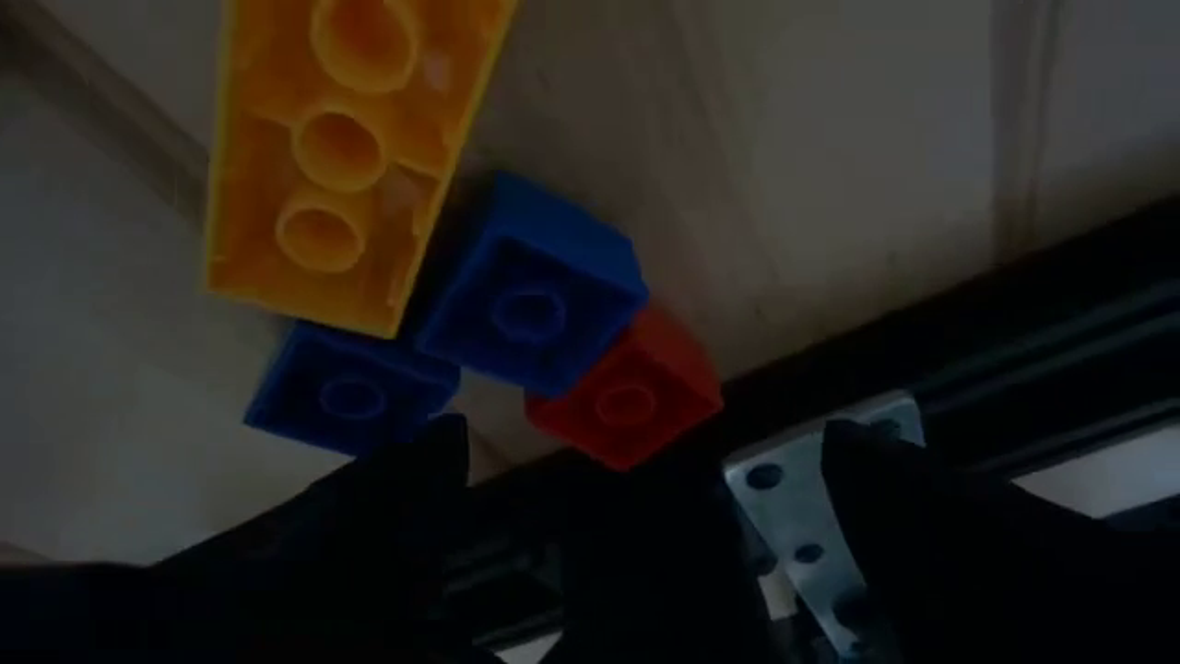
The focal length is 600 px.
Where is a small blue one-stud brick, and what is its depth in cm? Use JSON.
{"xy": [542, 294], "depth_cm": 10.8}
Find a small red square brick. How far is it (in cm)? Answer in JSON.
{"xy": [646, 395], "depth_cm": 13.1}
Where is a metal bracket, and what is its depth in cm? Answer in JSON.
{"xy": [771, 471], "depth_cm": 15.9}
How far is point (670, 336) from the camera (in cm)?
13.6
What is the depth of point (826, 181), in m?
0.122
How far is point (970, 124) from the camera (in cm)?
11.7
